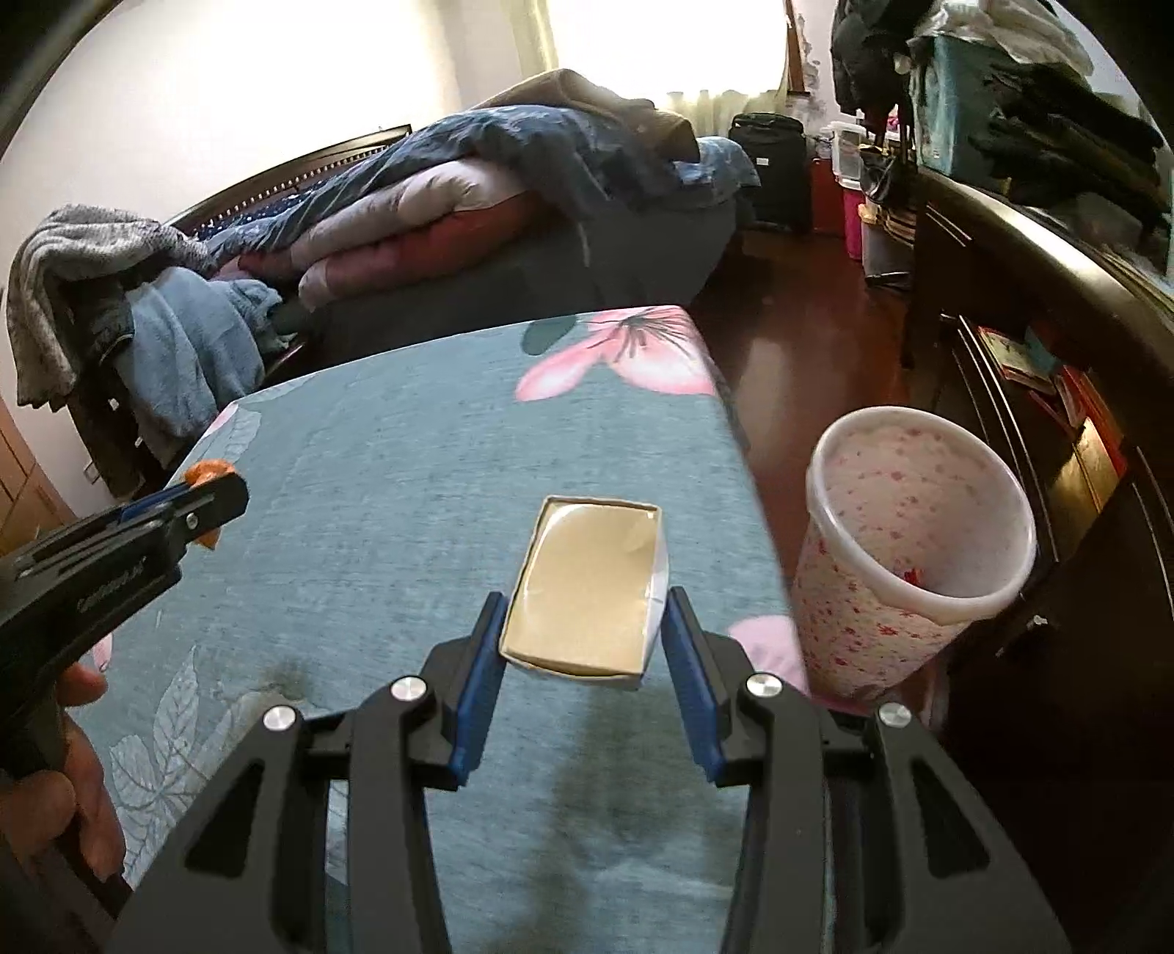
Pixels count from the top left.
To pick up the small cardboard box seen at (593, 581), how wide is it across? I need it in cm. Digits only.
3.7
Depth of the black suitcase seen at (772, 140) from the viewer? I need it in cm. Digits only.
178.6
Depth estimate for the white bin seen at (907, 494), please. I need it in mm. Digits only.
401
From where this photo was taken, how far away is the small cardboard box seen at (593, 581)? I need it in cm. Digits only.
11.1
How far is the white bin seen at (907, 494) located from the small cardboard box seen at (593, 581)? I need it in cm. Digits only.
45.0
